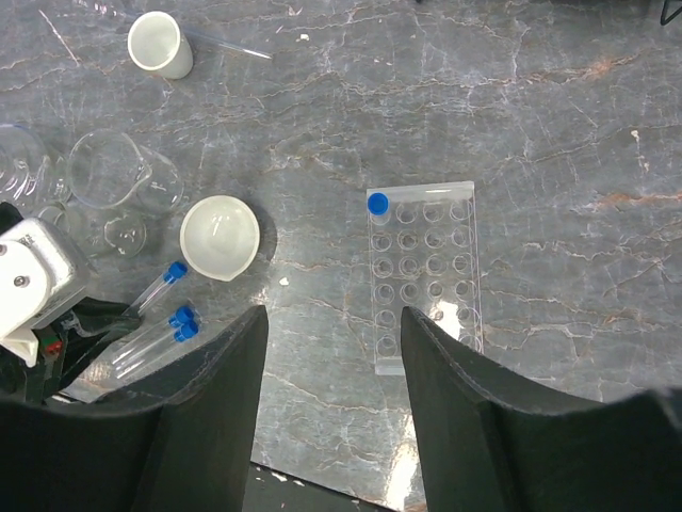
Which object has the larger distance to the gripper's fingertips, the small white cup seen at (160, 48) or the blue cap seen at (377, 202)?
the small white cup
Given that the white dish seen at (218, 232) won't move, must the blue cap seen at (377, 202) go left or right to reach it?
left
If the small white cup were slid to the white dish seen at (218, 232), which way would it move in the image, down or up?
down
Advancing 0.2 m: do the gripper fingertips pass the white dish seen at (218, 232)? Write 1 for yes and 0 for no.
1
